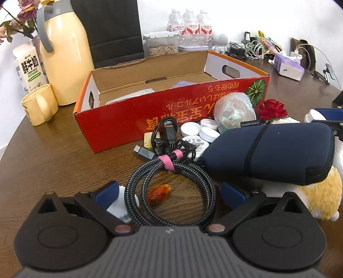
The depth of the red box at (143, 119) is 20.9 centimeters.
Judging by eye, the spot at pixel (218, 48) is 62.4 centimeters from the camera.
Between the spot at pixel (163, 65) and the spot at pixel (39, 104), the object deeper in the scene is the spot at pixel (163, 65).
The spot at pixel (147, 66) has a depth from the camera of 37.6 centimeters.
